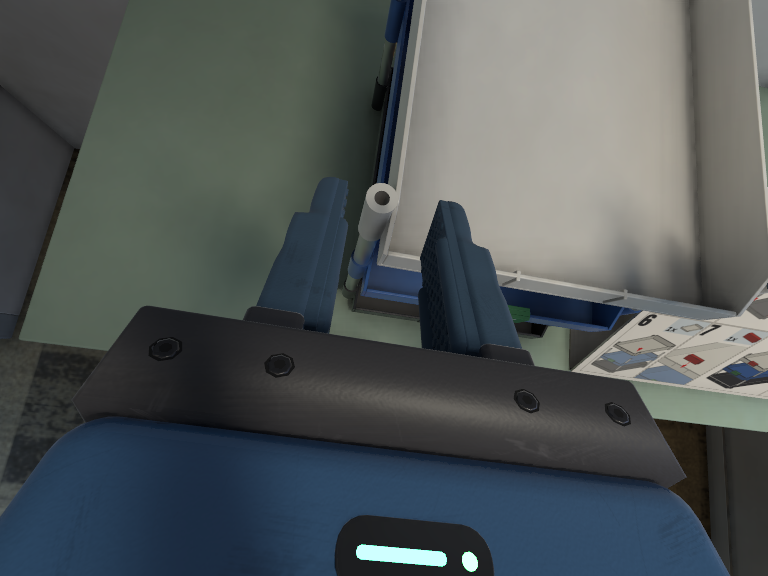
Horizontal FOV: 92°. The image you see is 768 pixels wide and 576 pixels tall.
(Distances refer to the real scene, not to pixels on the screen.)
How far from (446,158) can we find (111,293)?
0.420 meters

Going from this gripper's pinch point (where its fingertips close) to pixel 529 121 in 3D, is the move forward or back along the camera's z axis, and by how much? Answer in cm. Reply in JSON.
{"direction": "forward", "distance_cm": 13.7}

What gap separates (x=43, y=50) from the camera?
0.819 metres

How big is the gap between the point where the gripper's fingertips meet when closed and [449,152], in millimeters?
148

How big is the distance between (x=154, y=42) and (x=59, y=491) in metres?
0.653

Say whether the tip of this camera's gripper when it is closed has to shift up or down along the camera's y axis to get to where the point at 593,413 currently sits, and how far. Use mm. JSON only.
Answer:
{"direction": "down", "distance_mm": 50}

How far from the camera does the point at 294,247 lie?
0.334 feet

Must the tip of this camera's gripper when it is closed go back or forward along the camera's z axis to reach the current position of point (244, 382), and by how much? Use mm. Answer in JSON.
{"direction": "back", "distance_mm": 93}

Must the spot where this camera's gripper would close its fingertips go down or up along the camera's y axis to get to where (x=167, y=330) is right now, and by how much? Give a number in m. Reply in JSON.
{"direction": "down", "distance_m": 0.034}

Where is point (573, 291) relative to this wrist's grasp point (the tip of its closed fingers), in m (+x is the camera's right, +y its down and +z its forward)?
(0.125, 0.029, 0.099)

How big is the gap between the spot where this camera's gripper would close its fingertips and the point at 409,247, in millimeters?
104

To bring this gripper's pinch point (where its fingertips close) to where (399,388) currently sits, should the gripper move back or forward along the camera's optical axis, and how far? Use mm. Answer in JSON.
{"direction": "back", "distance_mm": 88}

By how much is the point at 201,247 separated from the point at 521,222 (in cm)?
38.5

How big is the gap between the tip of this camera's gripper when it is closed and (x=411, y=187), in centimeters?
12.1

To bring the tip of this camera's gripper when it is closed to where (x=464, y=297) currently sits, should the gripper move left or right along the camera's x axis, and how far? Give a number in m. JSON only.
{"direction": "right", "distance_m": 0.021}

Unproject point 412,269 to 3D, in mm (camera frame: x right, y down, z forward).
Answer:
(19, -12, 250)

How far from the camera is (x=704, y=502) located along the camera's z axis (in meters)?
1.357

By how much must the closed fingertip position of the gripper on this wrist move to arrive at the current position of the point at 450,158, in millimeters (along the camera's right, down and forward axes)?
(47, -67, 121)

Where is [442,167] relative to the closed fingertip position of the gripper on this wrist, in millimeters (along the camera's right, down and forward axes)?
(41, -59, 118)

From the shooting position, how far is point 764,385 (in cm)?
52.0
